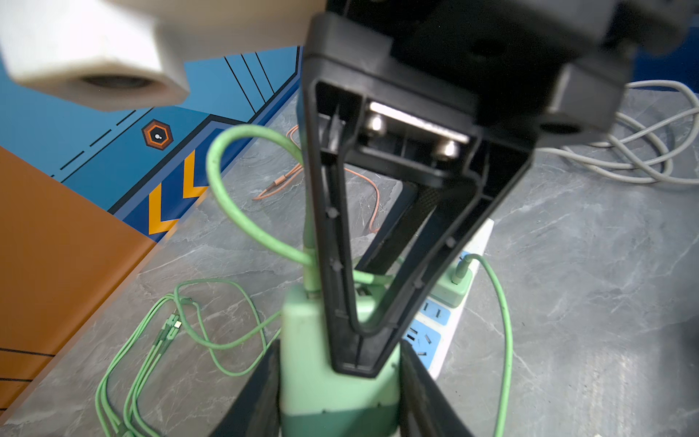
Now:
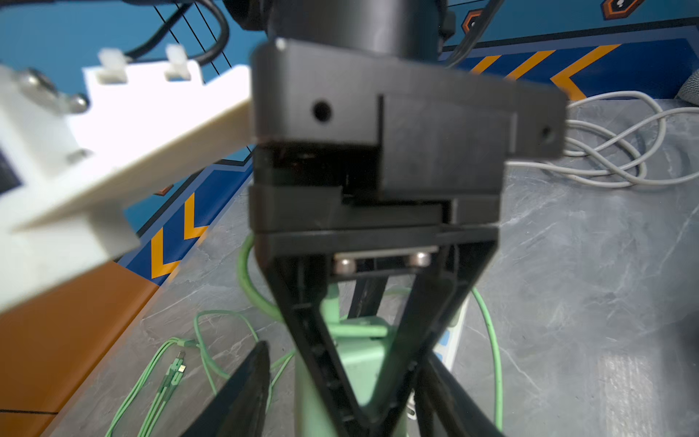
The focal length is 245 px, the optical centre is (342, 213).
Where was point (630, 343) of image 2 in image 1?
[630, 339]
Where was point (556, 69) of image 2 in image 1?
hidden
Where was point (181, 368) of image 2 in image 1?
[177, 324]
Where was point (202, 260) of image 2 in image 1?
[201, 220]
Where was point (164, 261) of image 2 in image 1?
[162, 218]
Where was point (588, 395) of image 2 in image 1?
[582, 384]
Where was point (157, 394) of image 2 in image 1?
[153, 347]
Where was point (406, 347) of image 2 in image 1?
moved
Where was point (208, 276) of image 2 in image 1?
[207, 237]
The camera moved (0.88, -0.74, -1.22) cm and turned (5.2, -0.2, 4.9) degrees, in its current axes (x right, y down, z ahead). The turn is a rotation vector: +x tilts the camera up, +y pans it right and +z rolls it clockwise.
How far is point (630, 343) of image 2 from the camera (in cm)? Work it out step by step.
Match in image 1: (630, 339)
Lens distortion: small, but non-square pixels can throw off triangulation
Depth by eye ≈ 22.9 cm
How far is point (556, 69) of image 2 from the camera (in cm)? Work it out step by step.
Match in image 1: hidden, so can't triangulate
Depth by eye ≈ 45.9 cm
